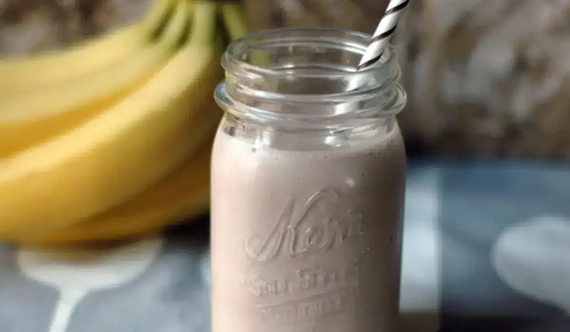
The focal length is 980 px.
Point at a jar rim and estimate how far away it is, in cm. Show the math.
Position in the image: (298, 34)
Opposite edges: (226, 50), (394, 50)
Span in the image = 394 - 226 = 168 px
Real span: about 7.9 cm
Depth = focal length * real span / span in the image = 980 * 7.9 / 168 = 46.1 cm
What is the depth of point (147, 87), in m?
0.545
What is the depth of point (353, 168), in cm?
42.4
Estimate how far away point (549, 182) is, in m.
0.660
